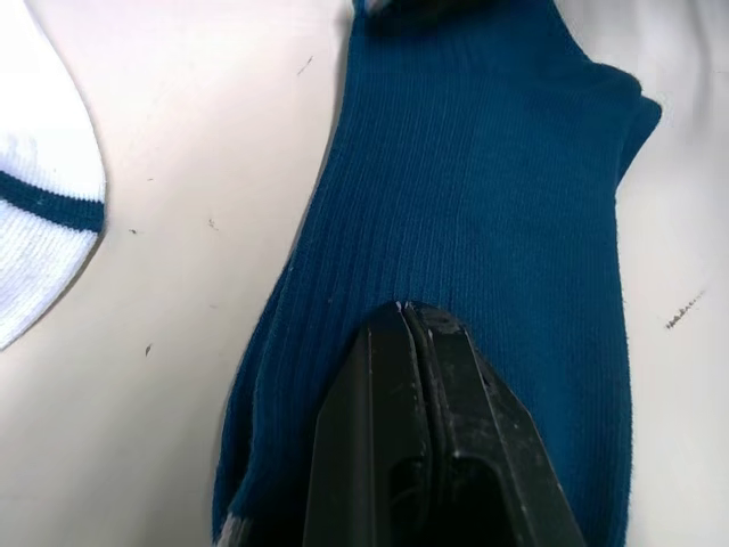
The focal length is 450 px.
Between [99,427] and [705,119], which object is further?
[705,119]

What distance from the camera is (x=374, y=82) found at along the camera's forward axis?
0.418 ft

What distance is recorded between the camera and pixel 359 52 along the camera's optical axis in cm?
13.3

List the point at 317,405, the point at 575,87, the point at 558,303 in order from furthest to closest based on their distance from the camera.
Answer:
the point at 575,87 > the point at 558,303 > the point at 317,405

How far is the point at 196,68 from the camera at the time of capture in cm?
12.9

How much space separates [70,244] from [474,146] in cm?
10.1

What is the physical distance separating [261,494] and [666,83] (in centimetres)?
20.4

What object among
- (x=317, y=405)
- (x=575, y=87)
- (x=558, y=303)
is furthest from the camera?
(x=575, y=87)

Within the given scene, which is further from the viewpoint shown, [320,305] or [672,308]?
[672,308]

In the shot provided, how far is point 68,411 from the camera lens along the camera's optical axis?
0.085 metres

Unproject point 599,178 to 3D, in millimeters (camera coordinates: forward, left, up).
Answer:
(126, -68, 27)

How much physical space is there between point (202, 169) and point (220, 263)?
0.028m

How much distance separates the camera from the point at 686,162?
154 millimetres

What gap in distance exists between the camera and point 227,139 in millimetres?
119

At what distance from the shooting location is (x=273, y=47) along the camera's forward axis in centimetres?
13.8

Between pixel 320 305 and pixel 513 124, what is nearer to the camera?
pixel 320 305

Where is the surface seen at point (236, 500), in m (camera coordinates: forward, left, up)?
(0.075, 0.021, -0.039)

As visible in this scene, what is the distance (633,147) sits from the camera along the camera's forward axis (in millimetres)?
140

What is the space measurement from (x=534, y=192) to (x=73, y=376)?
11.6cm

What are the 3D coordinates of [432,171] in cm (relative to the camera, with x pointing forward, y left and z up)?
(11.6, -1.8, 2.6)

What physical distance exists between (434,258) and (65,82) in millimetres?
105

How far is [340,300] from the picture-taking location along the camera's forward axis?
0.308ft

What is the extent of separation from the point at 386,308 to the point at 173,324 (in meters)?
0.045
